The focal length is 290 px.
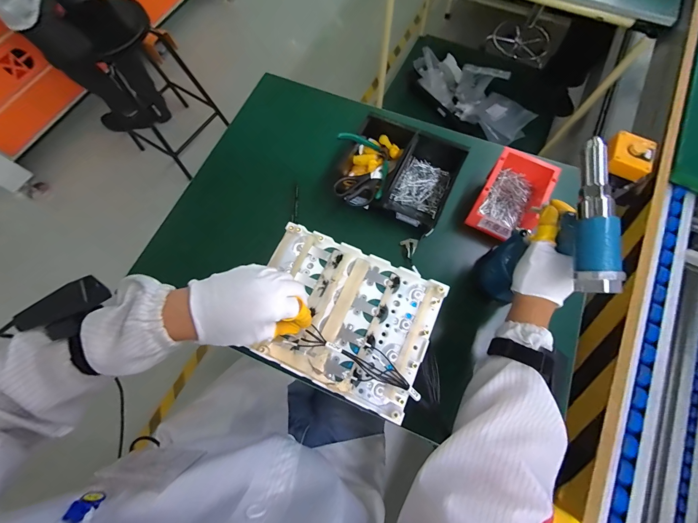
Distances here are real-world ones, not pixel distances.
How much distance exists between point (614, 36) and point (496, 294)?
5.131 feet

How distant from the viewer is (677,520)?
79.6 cm

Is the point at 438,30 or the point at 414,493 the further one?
the point at 438,30

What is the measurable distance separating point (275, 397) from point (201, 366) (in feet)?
3.199

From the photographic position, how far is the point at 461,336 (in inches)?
21.64

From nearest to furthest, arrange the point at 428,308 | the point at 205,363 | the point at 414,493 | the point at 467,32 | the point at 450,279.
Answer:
the point at 414,493, the point at 428,308, the point at 450,279, the point at 205,363, the point at 467,32

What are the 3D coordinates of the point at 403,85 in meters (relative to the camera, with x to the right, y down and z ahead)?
(0.297, -0.958, 1.600)

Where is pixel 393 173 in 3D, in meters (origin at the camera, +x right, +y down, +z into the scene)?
(0.083, -0.164, 0.547)

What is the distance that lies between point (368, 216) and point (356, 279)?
0.743 feet

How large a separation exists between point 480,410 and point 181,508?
324 millimetres

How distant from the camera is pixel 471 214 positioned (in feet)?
1.826

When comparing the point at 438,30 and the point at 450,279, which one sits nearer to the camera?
the point at 450,279

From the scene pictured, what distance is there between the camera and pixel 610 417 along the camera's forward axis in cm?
44.9

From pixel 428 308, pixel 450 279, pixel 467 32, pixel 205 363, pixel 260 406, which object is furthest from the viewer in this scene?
pixel 467 32

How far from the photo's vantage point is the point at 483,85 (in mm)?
1441

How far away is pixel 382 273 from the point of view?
0.405m

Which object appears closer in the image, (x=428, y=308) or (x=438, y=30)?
(x=428, y=308)

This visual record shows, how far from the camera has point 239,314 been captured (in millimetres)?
301

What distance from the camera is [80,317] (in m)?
0.279

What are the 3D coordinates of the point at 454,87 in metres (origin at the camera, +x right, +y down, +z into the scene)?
(0.559, -0.927, 1.562)

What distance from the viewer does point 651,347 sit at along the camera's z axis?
510mm

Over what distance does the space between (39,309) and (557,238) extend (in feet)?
1.836

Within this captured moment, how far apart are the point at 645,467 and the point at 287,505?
1.159 metres
